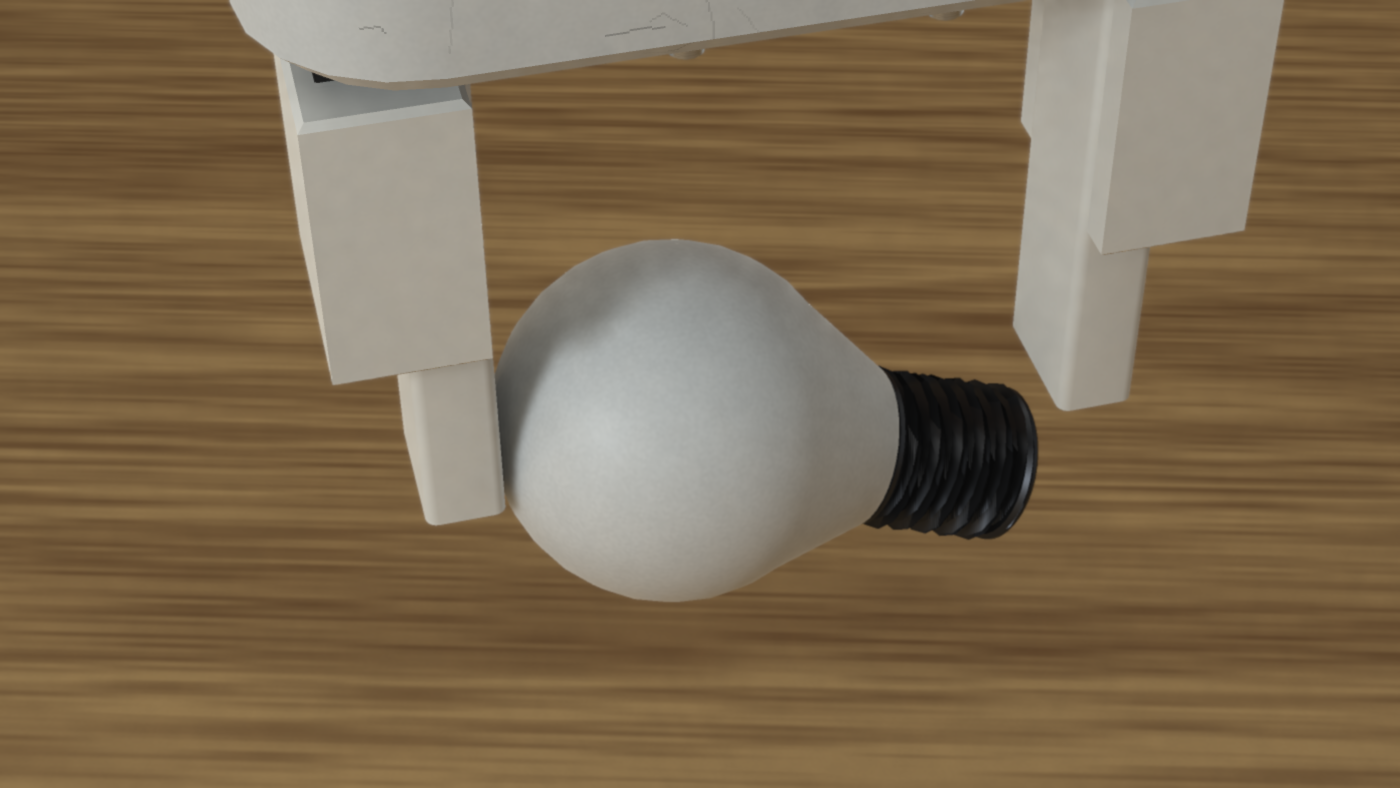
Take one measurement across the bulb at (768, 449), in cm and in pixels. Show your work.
Actual span ≈ 4.7 cm
Edges: (726, 248), (791, 559)
Span in pixels = √((791 − 726)² + (559 − 248)²) = 318 px
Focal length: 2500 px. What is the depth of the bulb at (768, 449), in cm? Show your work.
Distance from the camera = focal length × actual span ÷ span in pixels = 2500 × 4.7 ÷ 318 = 36.9 cm
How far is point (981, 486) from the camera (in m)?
0.39
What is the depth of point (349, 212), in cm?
31.9
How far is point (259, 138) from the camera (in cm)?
67.9
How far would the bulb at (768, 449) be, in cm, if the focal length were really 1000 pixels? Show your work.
Distance from the camera = focal length × actual span ÷ span in pixels = 1000 × 4.7 ÷ 318 = 14.8 cm
